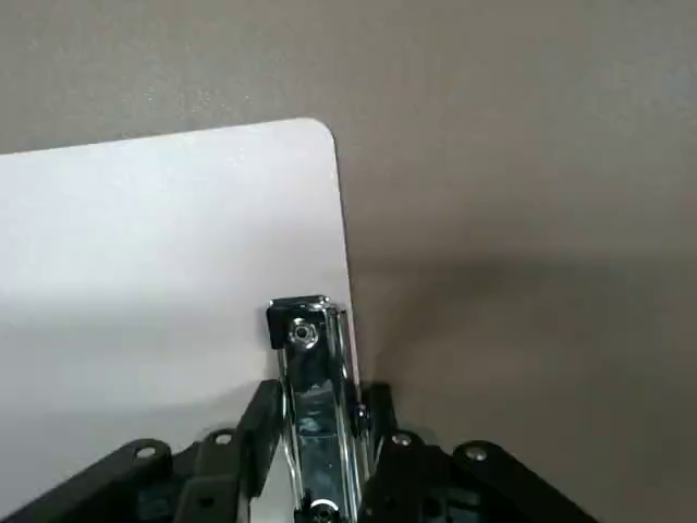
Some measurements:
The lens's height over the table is 0.149 metres.
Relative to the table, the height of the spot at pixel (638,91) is 0.000 metres.
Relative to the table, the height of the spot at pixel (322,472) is 0.018 metres.
